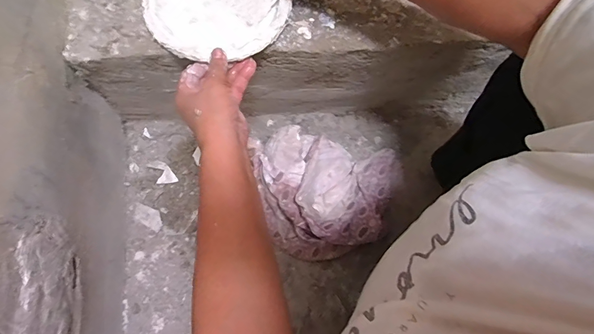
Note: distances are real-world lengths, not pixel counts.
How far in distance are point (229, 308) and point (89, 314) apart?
0.248 meters

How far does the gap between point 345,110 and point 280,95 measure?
142 millimetres

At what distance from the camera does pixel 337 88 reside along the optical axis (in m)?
0.557

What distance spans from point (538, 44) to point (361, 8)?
211 mm

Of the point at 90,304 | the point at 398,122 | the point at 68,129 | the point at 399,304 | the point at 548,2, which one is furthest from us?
the point at 398,122

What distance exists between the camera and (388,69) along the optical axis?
0.505m

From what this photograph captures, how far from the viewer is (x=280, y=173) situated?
1.871 feet

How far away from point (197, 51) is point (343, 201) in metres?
0.321

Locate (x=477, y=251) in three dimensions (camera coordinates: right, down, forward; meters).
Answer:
(0.117, 0.055, 0.257)

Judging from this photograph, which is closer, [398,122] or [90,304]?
[90,304]

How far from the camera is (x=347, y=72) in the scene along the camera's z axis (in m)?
0.507

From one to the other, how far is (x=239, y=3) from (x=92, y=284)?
1.298 ft

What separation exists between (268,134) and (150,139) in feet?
0.676

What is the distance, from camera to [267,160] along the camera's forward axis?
0.576 metres

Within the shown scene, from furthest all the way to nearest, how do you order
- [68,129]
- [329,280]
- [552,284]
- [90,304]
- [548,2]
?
[329,280] → [90,304] → [68,129] → [548,2] → [552,284]

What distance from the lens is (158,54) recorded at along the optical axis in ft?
1.348

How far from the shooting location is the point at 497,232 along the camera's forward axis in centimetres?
25.5

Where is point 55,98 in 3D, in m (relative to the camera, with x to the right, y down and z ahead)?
(-0.266, -0.076, 0.375)

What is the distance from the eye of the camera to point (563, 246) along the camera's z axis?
22.1 cm

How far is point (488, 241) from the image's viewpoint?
0.256 meters

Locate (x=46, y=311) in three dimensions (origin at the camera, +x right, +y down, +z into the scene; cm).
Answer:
(-24.2, 13.8, 33.9)

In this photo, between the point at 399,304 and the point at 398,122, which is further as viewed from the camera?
the point at 398,122

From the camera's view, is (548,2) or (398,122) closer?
(548,2)
